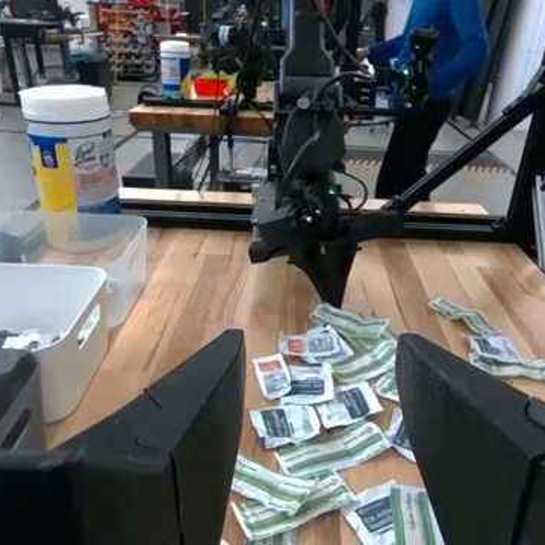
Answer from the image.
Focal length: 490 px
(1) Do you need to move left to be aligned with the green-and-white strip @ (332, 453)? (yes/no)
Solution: No.
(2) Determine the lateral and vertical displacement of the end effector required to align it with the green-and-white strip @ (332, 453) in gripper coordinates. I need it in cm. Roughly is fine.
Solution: 3 cm right, 21 cm down.
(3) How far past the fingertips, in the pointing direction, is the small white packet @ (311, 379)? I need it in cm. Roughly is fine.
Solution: Approx. 31 cm.
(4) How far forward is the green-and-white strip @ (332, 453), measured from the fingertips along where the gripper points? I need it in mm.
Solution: Approx. 220 mm.
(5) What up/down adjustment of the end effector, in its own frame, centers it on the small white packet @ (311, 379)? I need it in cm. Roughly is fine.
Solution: 19 cm down.
